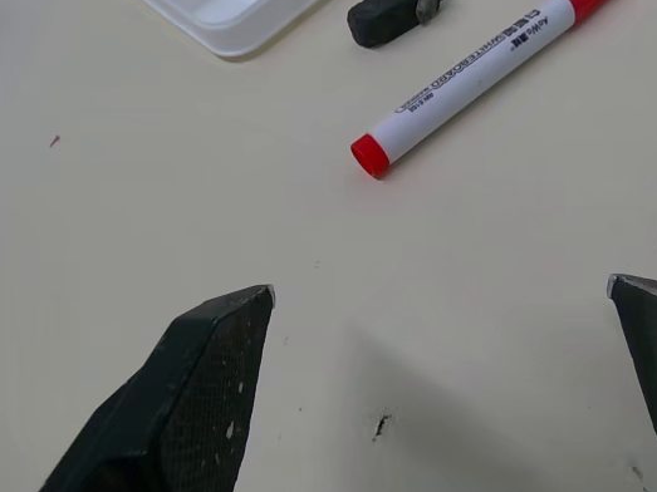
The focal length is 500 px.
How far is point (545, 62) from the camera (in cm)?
19.2
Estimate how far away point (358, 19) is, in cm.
19.8
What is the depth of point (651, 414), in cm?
8.7
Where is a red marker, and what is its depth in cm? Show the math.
Position in the image: (568, 8)
Edge pixels: (481, 47), (504, 76)
Apparent size = sqrt((504 - 481)**2 + (76 - 47)**2) = 37 px
True size ~ 1.4 cm
Distance = focal length * true size / apparent size = 500 * 1.4 / 37 = 18.9 cm
